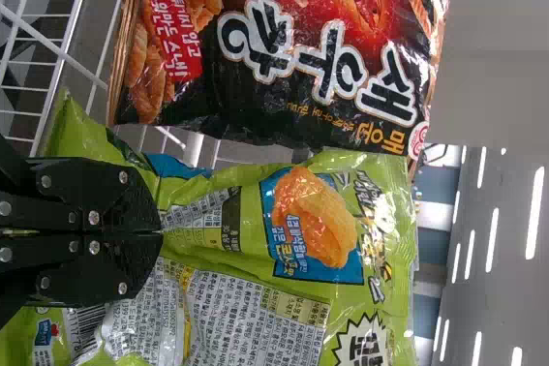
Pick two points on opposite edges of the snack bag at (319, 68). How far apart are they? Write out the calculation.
Actual size ≈ 19.6 cm
Edge pixels: (117, 50), (435, 79)
Size in pixels = √((435 − 117)² + (79 − 50)²) = 319 px
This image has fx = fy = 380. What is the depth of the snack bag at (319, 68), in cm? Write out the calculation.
Distance from the camera = focal length × actual size / size in pixels = 380 × 19.6 / 319 = 23.3 cm
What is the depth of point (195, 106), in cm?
22.5
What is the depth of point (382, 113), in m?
0.23
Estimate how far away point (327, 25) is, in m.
0.21
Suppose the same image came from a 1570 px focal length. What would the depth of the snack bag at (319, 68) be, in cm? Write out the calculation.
Distance from the camera = focal length × actual size / size in pixels = 1570 × 19.6 / 319 = 96.5 cm
